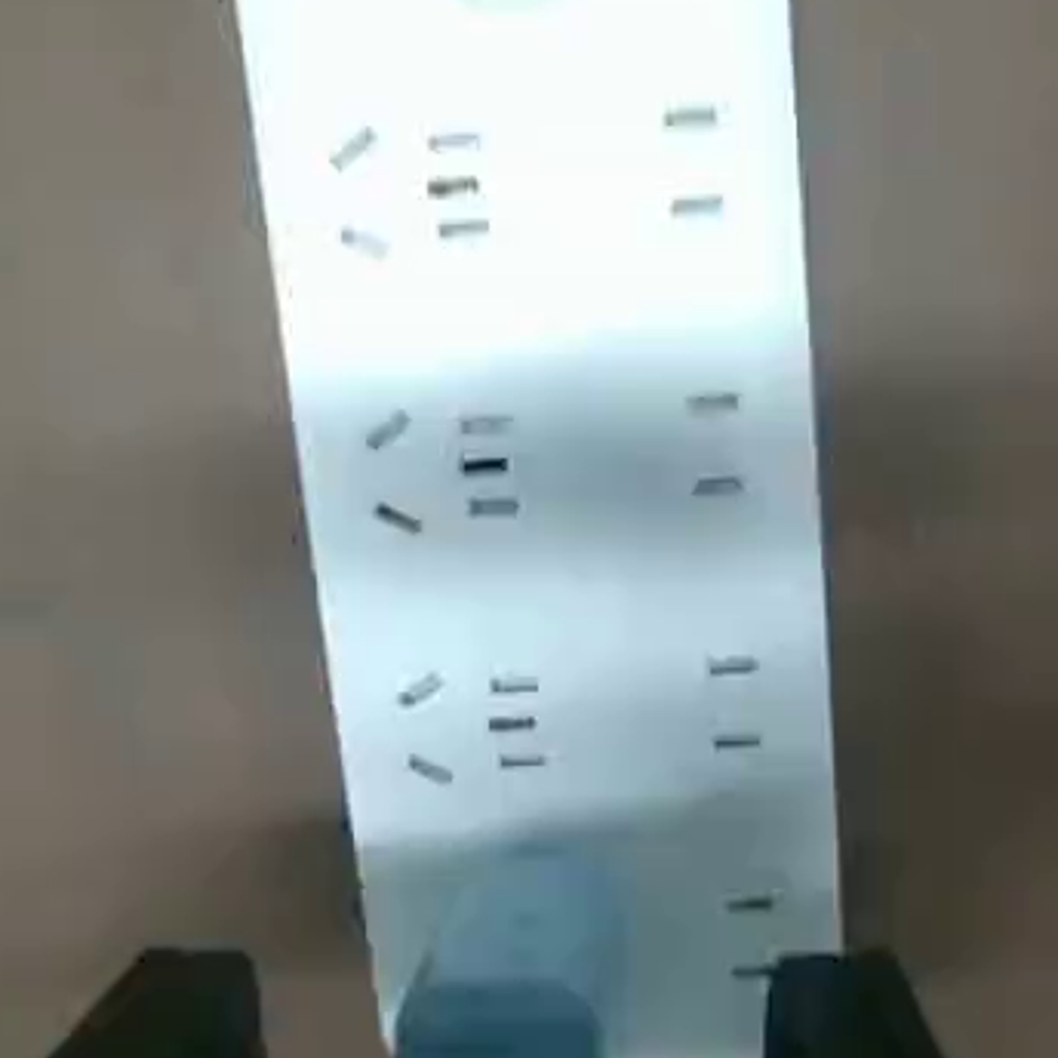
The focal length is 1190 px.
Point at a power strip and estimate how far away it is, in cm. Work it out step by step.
Position in the image: (530, 379)
Edge pixels: (315, 570), (821, 538)
Size in pixels = sqrt((821 - 315)**2 + (570 - 538)**2) = 507 px
Physical size ~ 8.0 cm
Depth = focal length * physical size / size in pixels = 1190 * 8.0 / 507 = 18.8 cm
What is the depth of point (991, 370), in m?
0.202
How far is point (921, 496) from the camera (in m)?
0.207
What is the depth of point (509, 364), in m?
0.182
